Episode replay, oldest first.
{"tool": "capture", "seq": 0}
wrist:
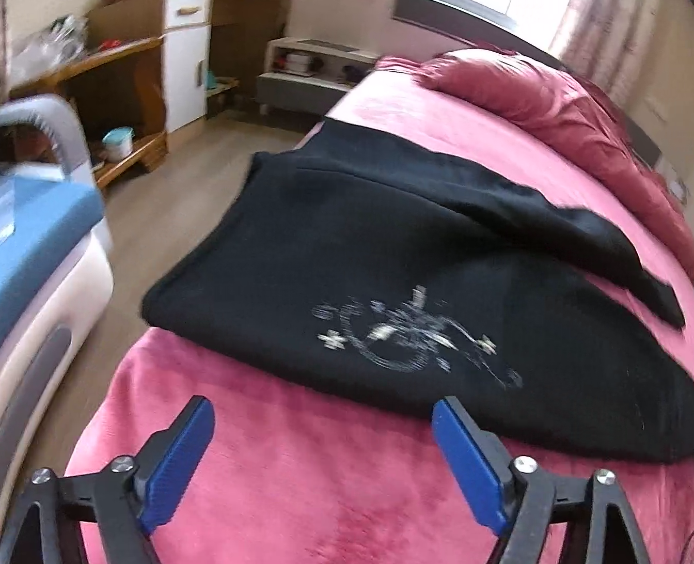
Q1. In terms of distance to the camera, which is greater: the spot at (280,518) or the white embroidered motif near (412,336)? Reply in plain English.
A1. The more distant is the white embroidered motif near (412,336).

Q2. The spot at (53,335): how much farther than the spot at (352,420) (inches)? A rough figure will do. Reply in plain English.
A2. Just about 9 in.

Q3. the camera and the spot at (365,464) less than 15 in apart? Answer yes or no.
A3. yes

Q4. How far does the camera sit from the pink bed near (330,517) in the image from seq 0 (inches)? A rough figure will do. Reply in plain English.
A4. Somewhere near 5 in.

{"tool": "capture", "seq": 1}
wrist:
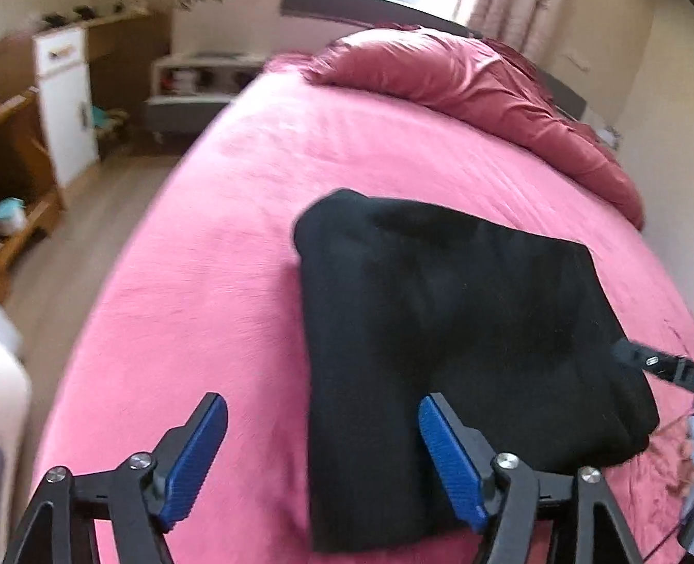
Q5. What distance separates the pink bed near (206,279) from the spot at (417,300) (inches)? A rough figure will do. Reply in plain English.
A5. That's roughly 7 in.

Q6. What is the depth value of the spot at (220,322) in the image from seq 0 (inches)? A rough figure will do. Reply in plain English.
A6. 7 in, roughly.

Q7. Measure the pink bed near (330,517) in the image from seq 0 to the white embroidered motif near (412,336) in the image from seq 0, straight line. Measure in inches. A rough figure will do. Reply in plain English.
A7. Close to 5 in.

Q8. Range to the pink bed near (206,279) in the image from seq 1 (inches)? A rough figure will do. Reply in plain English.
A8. I'd say 10 in.

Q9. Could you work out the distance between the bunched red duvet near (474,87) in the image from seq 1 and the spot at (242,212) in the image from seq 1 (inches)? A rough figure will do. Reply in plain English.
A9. approx 36 in

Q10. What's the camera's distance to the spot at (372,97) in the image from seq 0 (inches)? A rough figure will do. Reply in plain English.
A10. Roughly 24 in from the viewpoint.

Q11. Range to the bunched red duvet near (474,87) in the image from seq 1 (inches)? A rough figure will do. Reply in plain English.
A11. The depth is 32 in.

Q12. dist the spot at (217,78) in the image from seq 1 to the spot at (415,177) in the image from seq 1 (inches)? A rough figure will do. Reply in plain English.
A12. It comes to 55 in.

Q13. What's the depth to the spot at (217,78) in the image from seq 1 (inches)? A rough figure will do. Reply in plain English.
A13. The spot at (217,78) in the image from seq 1 sits about 50 in away.

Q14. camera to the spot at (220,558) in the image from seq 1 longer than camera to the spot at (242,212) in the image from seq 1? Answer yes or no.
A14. no

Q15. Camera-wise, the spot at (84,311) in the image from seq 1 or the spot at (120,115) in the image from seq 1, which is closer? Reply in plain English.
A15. The spot at (84,311) in the image from seq 1 is the nearer one.

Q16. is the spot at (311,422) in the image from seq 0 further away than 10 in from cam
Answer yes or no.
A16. no

